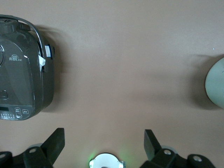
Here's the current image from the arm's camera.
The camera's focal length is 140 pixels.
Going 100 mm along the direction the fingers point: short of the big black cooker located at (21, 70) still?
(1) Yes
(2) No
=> (1) Yes
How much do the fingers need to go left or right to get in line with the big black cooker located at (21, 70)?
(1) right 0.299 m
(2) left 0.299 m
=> (2) left 0.299 m
